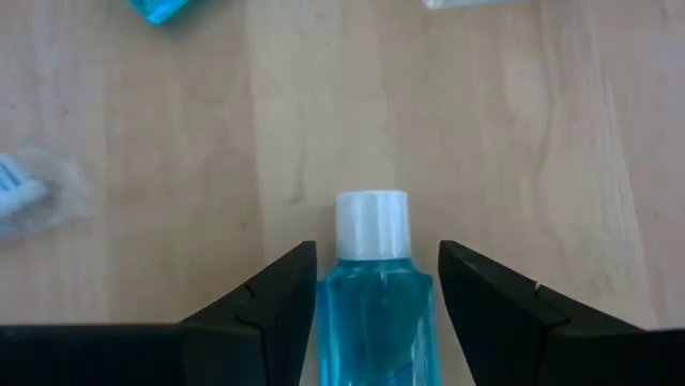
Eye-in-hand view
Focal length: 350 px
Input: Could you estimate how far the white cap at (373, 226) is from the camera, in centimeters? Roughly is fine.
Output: 10 centimeters
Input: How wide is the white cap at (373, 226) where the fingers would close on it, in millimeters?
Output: 21 millimeters
